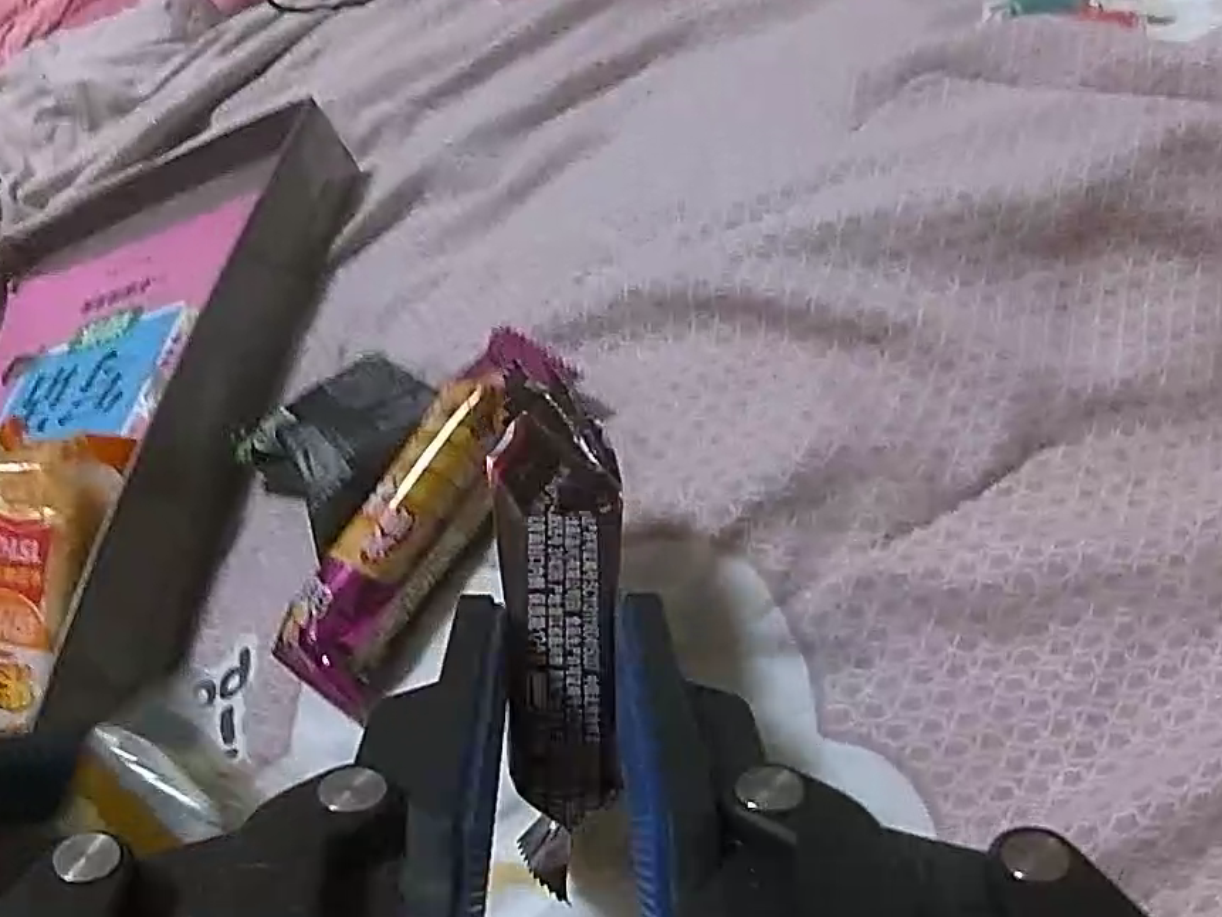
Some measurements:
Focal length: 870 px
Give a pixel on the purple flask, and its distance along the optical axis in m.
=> I can't tell, because I don't see any purple flask.
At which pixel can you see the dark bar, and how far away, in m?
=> (x=564, y=612), 0.12 m
